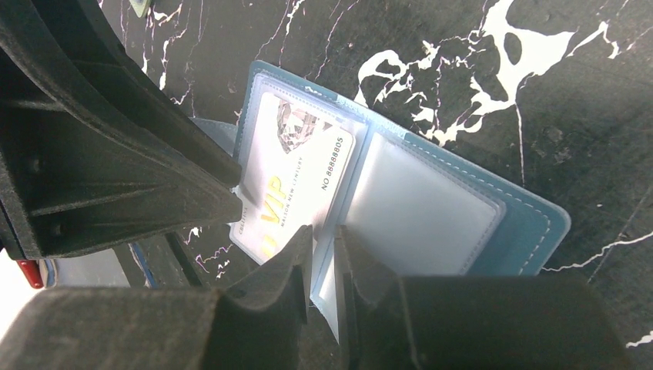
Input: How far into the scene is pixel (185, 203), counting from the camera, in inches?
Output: 5.8
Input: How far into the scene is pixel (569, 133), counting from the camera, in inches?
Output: 3.9
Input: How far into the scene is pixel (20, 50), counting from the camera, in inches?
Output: 3.5
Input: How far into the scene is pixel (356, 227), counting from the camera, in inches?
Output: 5.6
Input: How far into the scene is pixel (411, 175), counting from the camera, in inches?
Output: 4.9
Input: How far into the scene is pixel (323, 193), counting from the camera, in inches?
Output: 5.9
